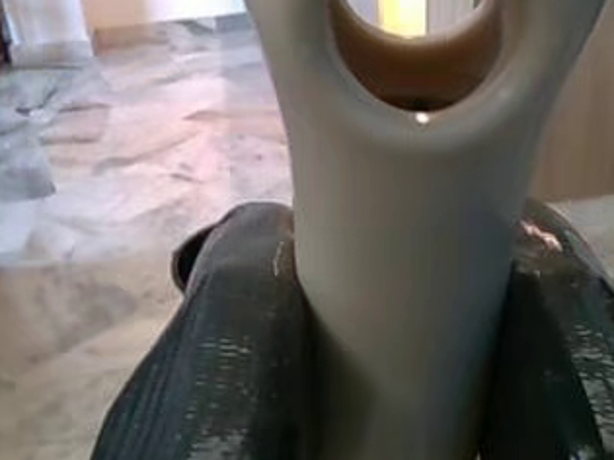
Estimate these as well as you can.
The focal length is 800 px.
distance from camera to the spot at pixel (422, 406) = 77 mm
the spot at pixel (273, 268) range from camera = 74 mm
measured depth of the spot at pixel (254, 367) = 61 mm
range the spot at pixel (558, 347) to the spot at pixel (273, 268) = 27 mm
the spot at pixel (441, 340) distance from lens = 72 mm
